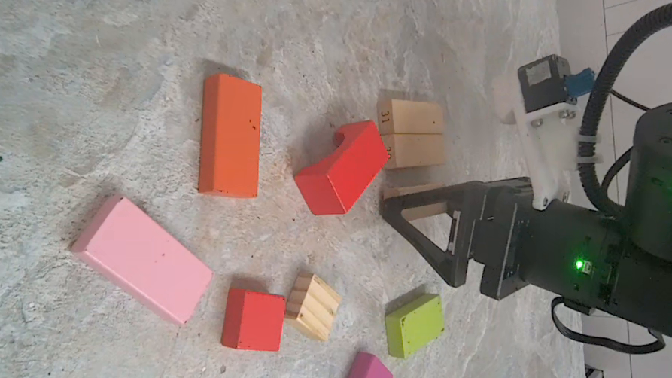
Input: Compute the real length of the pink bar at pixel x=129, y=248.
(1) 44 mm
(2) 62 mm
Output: 2
